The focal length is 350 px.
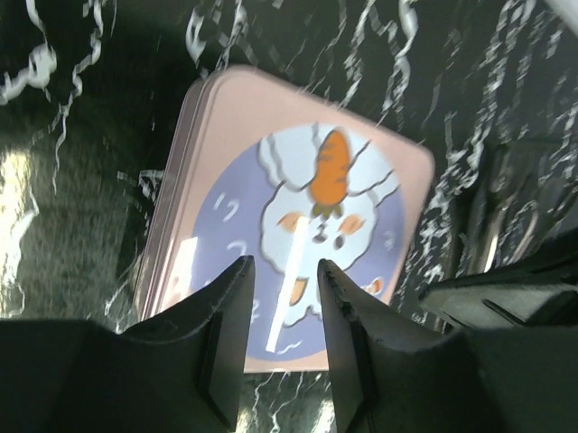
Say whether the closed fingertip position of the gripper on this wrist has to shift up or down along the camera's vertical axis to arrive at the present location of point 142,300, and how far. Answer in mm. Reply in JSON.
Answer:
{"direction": "down", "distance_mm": 36}

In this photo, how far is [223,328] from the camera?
0.087 m

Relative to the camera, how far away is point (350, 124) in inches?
8.74

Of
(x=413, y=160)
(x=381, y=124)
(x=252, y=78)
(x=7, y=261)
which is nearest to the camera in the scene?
(x=252, y=78)

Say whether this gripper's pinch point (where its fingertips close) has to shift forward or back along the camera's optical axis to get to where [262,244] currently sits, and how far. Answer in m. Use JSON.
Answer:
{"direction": "forward", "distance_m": 0.064}

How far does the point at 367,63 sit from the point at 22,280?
291 millimetres

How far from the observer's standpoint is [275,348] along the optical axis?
238 mm

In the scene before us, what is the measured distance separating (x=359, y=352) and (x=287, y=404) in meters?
0.310

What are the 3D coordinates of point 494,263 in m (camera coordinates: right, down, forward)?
(0.262, 0.057, 0.448)

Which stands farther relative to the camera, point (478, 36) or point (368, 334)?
point (478, 36)

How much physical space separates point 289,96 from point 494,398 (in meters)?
0.188

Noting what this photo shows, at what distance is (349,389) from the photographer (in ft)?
0.270

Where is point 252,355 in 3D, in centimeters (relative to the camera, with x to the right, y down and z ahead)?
(-2.5, 9.0, 23.1)

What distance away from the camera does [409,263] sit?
374 mm

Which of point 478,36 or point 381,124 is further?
point 478,36

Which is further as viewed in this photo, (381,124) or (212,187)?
(381,124)

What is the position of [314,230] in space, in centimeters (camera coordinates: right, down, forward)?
(1.6, 0.7, 22.9)

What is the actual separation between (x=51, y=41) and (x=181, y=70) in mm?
70

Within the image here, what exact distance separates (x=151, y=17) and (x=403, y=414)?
0.789ft

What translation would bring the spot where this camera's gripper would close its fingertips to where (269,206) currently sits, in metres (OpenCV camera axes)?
(-0.010, -0.027, 0.060)

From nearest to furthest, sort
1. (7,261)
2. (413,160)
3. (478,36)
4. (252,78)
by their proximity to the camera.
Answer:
(252,78) < (7,261) < (413,160) < (478,36)

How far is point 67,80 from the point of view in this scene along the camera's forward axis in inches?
7.82

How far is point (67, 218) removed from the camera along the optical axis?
21.6 centimetres

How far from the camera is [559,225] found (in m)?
0.507

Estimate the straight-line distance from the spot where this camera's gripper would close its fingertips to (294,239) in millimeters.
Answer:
74

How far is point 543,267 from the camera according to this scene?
212 millimetres

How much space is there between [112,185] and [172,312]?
6.63 inches
